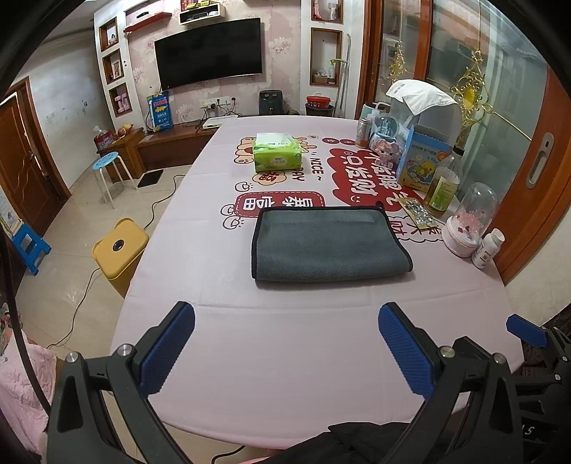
Where in the image do you see the yellow stool, and how far from the camera (in cm)? (x=120, y=246), 81.7 centimeters
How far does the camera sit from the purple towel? This image doesn't seem to have a purple towel in it.
I need to know if the point at (x=99, y=217) is closer than 100 centimeters to the camera. True or false? false
Can the camera see the green tissue pack right now? True or false? true
Point to the pink tablecloth, then give the depth in cm. (x=286, y=357), 29.5 centimeters
